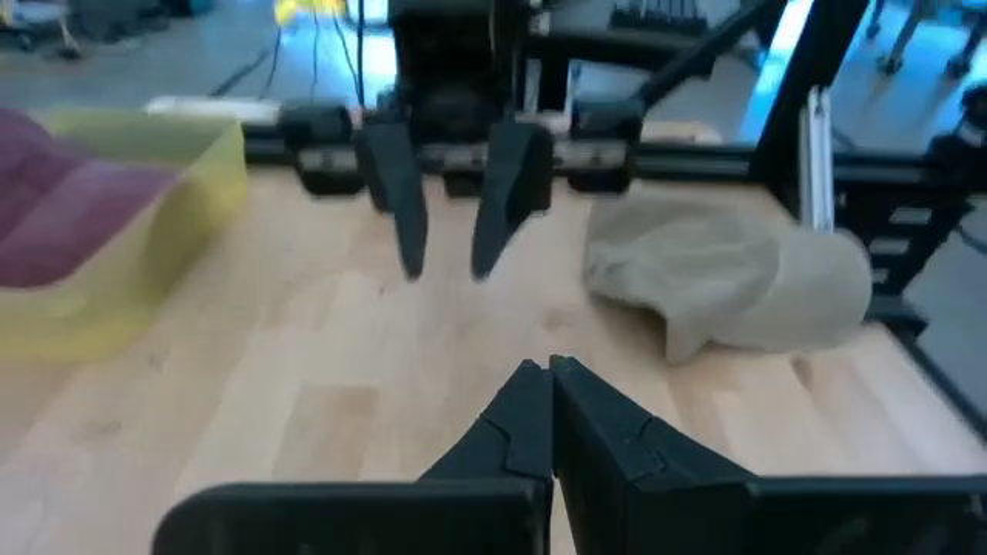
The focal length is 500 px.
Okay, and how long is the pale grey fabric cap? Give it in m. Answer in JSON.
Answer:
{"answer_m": 0.209}
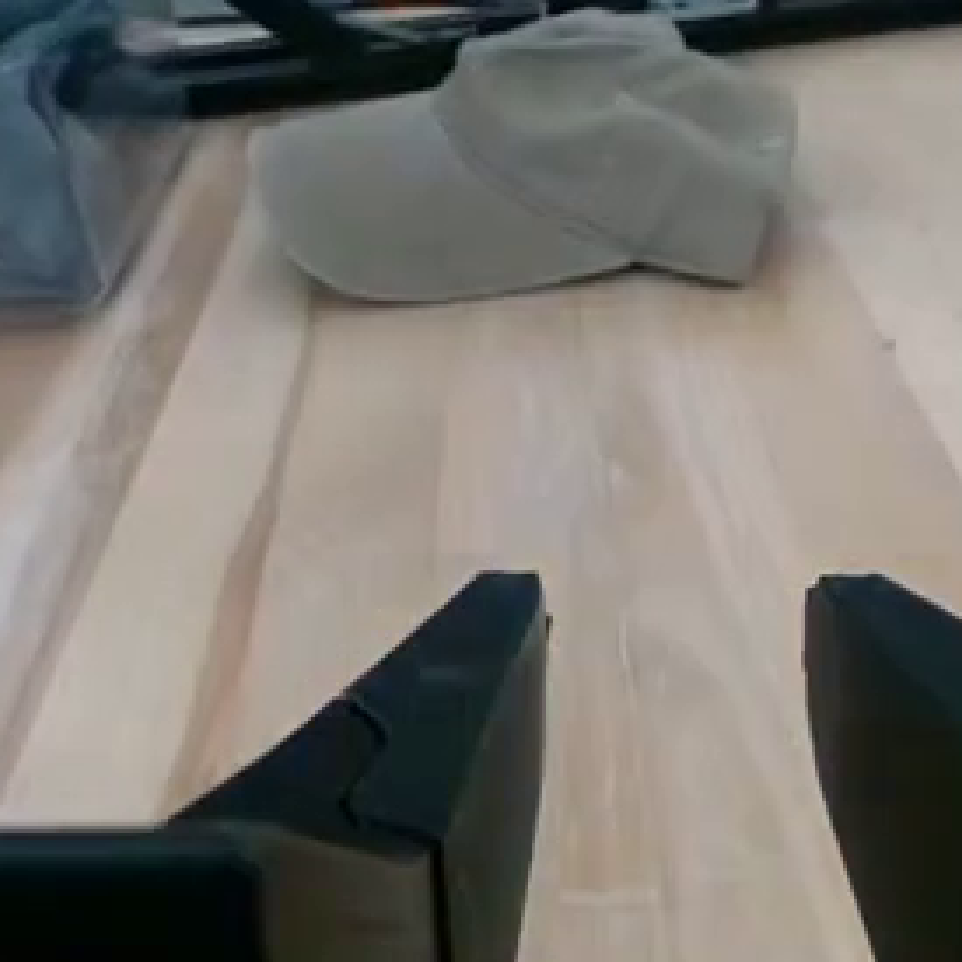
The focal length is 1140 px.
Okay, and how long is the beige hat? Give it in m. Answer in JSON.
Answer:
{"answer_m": 0.198}
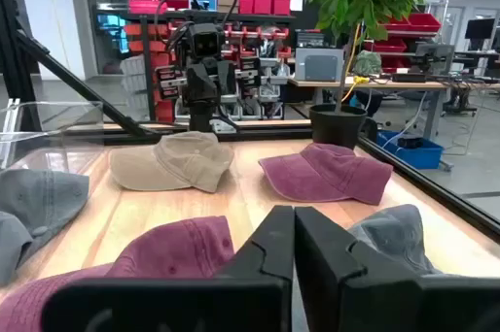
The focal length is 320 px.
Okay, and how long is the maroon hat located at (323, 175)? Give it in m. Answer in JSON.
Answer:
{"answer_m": 0.190}
